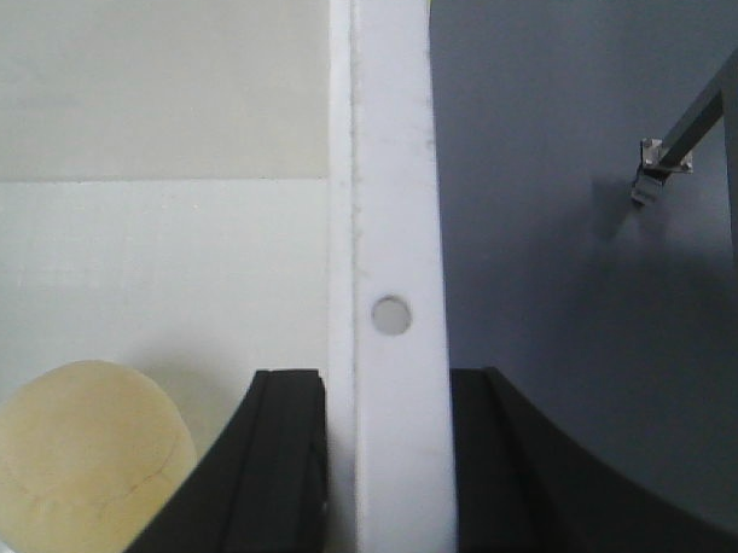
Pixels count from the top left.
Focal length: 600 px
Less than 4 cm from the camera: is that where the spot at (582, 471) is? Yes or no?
No.
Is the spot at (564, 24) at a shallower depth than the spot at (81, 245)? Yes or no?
No.
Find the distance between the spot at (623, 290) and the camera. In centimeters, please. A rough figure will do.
120
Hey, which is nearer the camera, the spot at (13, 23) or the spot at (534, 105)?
spot at (13, 23)
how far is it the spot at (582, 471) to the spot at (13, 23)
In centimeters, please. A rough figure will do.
26
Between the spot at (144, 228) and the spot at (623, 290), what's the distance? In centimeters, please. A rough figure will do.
107
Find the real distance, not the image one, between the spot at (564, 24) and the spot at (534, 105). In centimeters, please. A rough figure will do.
27
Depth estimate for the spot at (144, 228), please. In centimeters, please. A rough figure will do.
33
